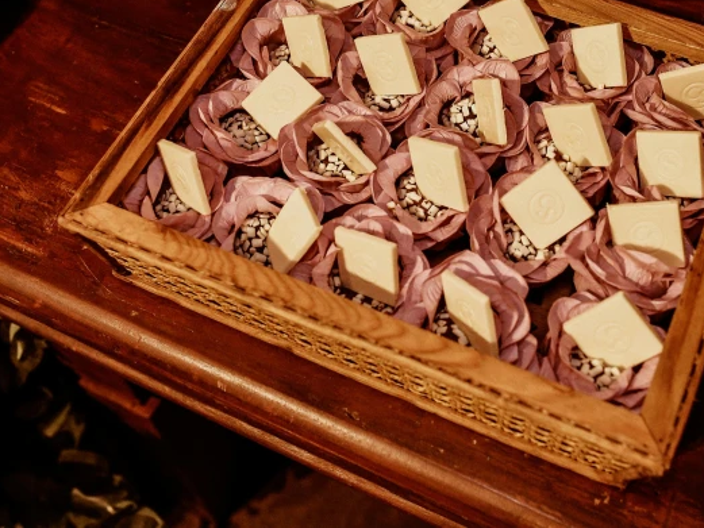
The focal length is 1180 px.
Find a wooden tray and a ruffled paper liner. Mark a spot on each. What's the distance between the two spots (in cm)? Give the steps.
Wooden tray: at (411, 346), depth ~ 59.4 cm
Ruffled paper liner: at (624, 270), depth ~ 64.0 cm
Offset across the image ~ 12.1 cm
Depth offset = 64.0 - 59.4 = 4.6 cm
Distance = sqrt(offset across the image**2 + depth offset**2) = sqrt(12.1**2 + 4.6**2) = 12.9 cm
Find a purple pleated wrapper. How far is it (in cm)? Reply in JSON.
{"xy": [499, 299], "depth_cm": 63.4}
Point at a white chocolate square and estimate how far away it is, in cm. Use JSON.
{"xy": [615, 332], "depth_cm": 61.2}
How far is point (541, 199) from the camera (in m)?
0.660
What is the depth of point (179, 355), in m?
0.685
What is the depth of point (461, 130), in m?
0.707
